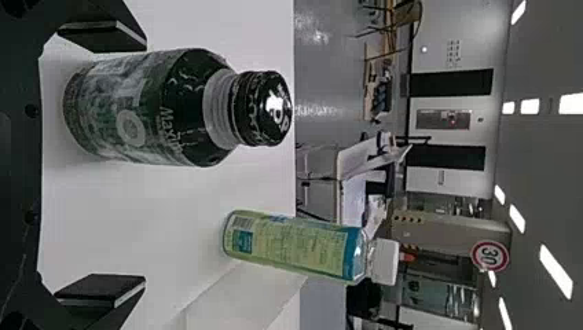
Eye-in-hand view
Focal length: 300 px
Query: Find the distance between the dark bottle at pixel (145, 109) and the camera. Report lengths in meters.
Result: 0.15 meters.
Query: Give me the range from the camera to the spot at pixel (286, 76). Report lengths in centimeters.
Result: 44 centimeters.
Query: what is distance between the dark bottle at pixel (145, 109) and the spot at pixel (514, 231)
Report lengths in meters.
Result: 7.88 meters.
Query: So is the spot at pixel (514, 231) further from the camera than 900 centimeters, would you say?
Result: Nope.
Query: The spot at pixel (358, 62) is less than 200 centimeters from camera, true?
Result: Nope.
